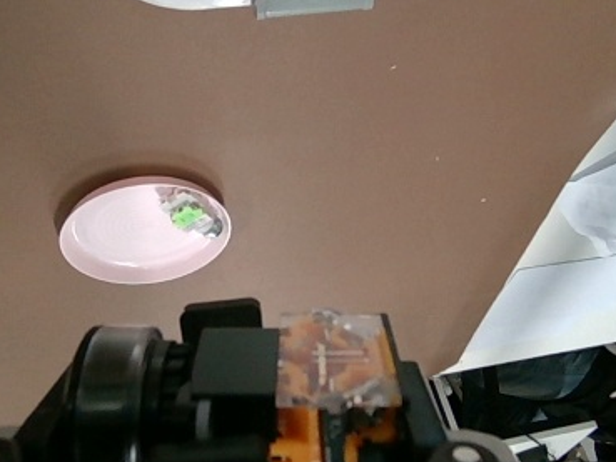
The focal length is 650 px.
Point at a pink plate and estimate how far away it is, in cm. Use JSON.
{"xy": [139, 231], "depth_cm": 68.7}
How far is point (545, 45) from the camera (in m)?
0.622
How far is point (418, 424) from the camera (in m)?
0.125
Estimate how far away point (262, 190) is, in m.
0.701
